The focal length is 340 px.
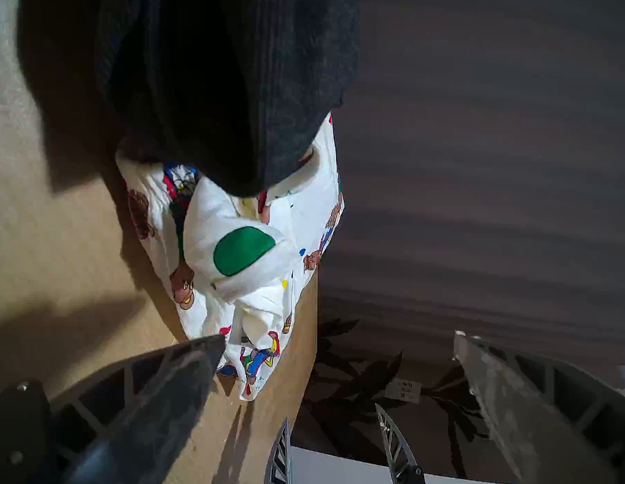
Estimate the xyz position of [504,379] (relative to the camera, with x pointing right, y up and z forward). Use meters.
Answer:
(0.048, -0.035, 0.077)

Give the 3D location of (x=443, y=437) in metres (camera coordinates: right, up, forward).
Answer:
(0.453, -0.696, 1.091)

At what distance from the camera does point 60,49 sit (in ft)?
0.330

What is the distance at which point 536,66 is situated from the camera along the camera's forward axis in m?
0.724

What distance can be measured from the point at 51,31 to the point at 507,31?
927mm

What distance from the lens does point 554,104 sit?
757mm

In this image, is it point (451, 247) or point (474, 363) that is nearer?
point (474, 363)

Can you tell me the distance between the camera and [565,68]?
0.705 meters

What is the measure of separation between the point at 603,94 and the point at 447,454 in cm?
121.9

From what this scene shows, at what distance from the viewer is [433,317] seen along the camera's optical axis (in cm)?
126.2

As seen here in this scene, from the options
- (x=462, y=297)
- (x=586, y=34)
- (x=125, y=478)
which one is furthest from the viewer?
(x=462, y=297)

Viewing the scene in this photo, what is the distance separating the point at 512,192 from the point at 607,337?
32.34 inches

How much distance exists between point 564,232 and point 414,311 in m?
0.594

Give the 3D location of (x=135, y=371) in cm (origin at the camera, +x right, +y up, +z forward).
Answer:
(-4.4, -3.1, 8.0)

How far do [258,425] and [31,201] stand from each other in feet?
1.218

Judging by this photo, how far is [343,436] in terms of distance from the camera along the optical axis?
1.102m

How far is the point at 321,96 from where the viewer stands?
0.103 metres

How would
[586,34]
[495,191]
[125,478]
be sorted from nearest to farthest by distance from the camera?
[125,478], [586,34], [495,191]

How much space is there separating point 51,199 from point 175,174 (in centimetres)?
4.4

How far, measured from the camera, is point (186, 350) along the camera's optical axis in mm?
97

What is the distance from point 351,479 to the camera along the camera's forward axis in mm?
691

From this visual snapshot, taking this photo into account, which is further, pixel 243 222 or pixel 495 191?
pixel 495 191

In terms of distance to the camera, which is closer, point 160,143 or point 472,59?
point 160,143
